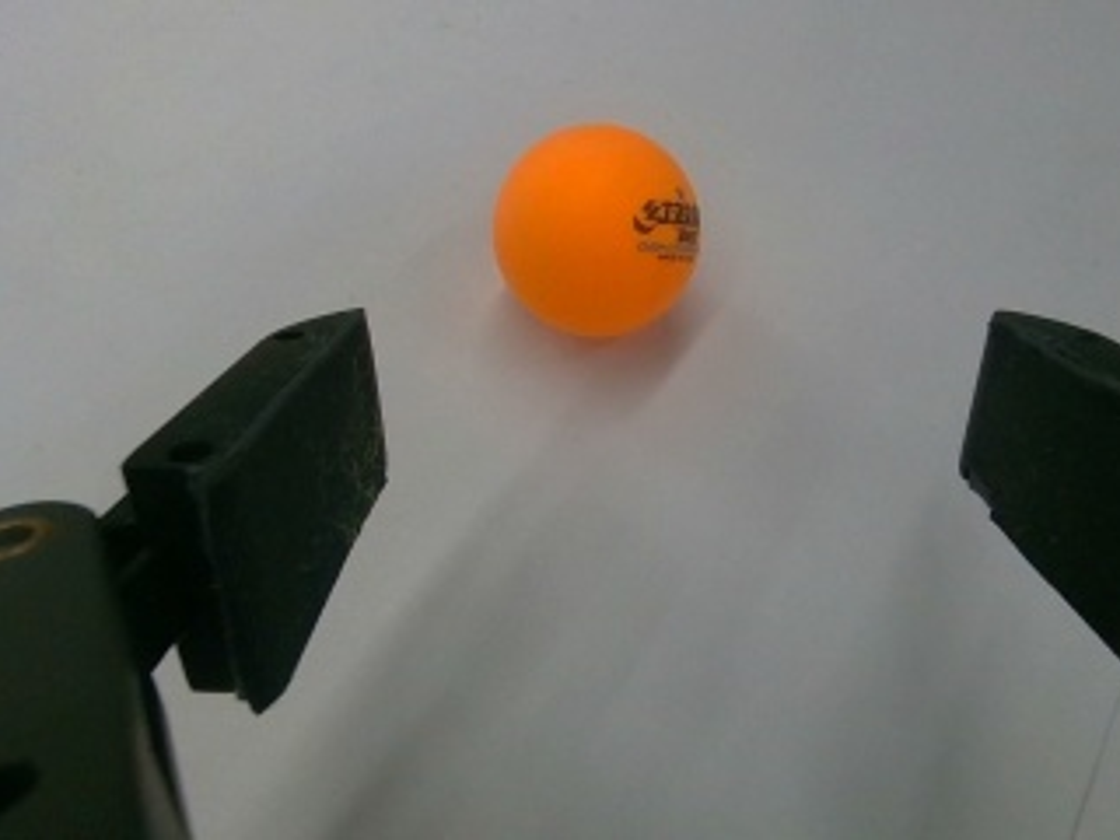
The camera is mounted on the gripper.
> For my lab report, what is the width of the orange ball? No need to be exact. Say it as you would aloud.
thirty-six millimetres
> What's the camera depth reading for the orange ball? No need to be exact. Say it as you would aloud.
one hundred twenty-eight millimetres
